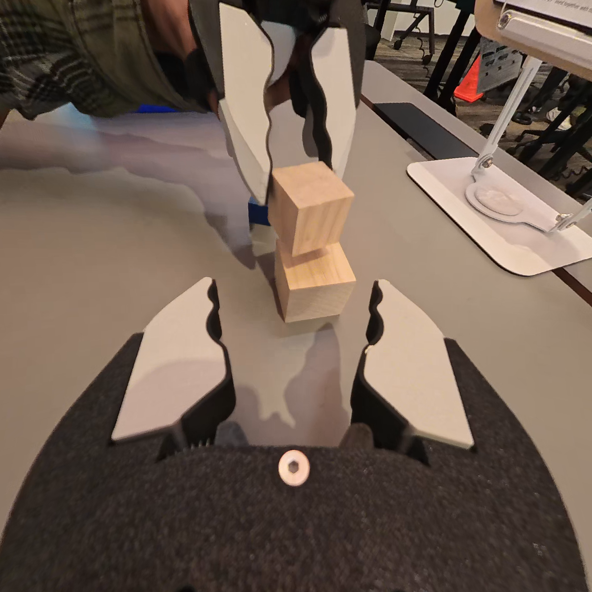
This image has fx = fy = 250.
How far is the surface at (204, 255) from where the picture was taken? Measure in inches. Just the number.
9.6
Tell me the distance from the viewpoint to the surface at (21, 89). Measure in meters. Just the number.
0.208
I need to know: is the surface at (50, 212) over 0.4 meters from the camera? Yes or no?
No
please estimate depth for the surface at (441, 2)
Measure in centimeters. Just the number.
349.9
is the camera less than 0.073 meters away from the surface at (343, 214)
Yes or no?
No
